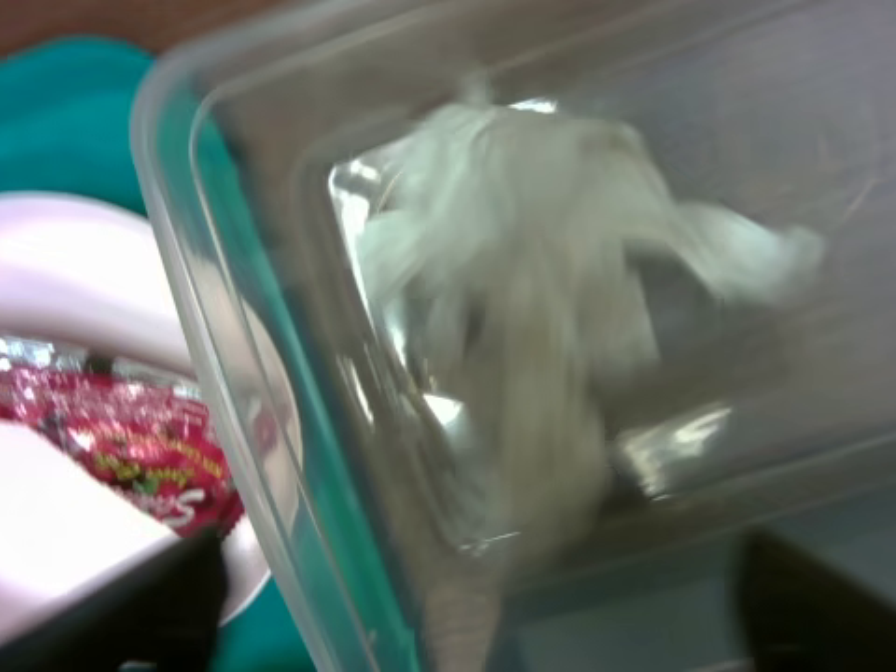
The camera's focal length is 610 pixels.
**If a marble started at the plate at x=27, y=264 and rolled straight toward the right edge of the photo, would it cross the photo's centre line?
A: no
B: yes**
B

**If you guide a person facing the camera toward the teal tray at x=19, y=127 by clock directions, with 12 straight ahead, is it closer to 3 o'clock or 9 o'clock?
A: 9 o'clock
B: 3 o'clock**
B

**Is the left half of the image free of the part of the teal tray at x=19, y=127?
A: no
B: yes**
A

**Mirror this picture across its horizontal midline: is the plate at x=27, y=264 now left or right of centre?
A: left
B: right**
A

